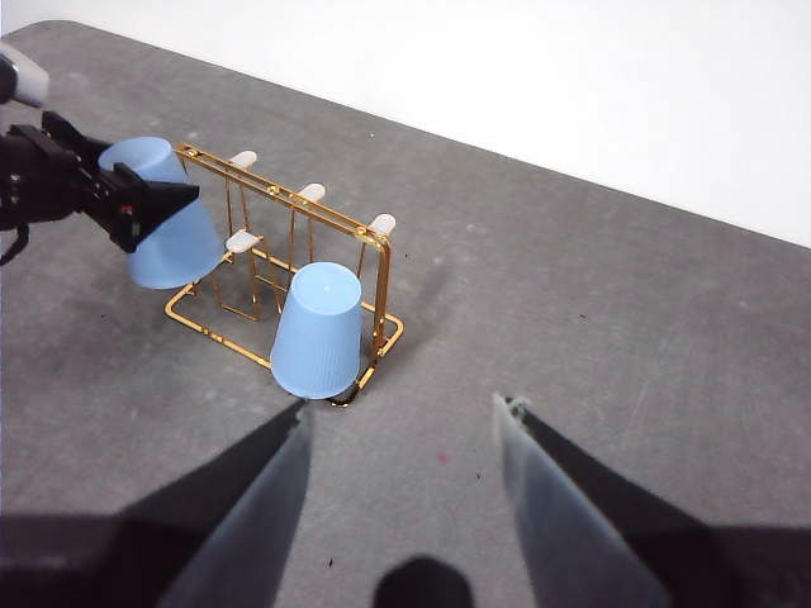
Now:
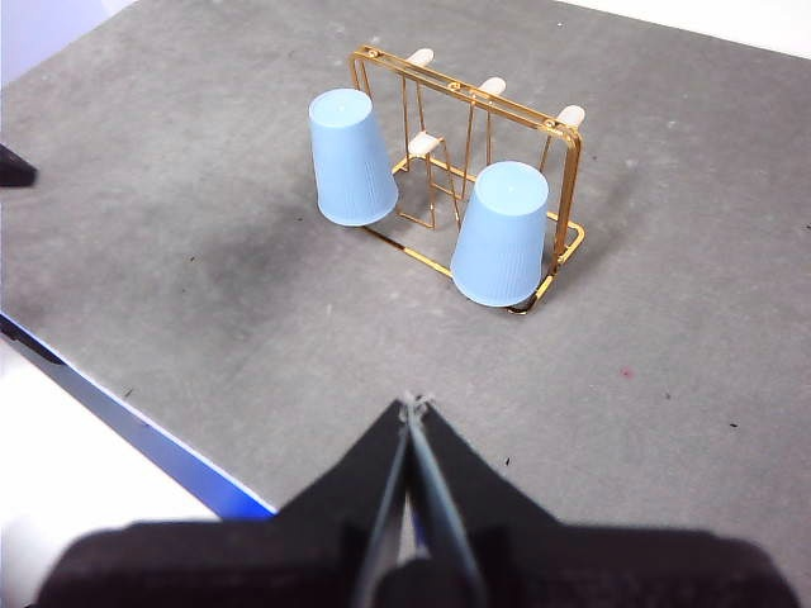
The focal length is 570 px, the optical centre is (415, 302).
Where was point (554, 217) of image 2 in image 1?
[373, 310]
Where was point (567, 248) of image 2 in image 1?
[387, 341]
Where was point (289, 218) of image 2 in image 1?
[89, 315]
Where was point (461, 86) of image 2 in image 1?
[281, 191]
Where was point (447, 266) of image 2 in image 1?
[268, 360]
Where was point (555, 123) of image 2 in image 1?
[367, 230]
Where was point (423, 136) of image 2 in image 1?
[242, 234]
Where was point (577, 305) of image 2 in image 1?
[395, 394]
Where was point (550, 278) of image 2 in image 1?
[371, 369]
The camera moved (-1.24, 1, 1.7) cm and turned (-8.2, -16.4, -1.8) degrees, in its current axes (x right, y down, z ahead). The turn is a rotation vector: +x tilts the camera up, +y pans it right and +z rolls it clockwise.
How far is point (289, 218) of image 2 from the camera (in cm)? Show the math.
Match in image 1: (89, 315)
Lens distortion: small
Without the rotation = (89, 315) rotated by (8.2, 16.4, 1.8) degrees = (279, 229)
Disparity in y = 229 - 218 = 11 px
Pixels from centre = 229 - 302 = -73 px
Depth = (focal length * move down - pixels from centre * move ahead) / disparity = (570 * 1 - (-73) * 1.7) / 11 = (570 - (-124.1)) / 11 = 694.1 / 11 = 63.1 cm
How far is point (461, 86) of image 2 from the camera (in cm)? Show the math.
Match in image 1: (281, 191)
Lens distortion: small
Without the rotation = (281, 191) rotated by (8.2, 16.4, 1.8) degrees = (450, 105)
Disparity in y = 105 - 86 = 19 px
Pixels from centre = 105 - 302 = -197 px
Depth = (focal length * move down - pixels from centre * move ahead) / disparity = (570 * 1 - (-197) * 1.7) / 19 = (570 - (-334.9)) / 19 = 904.9 / 19 = 47.6 cm
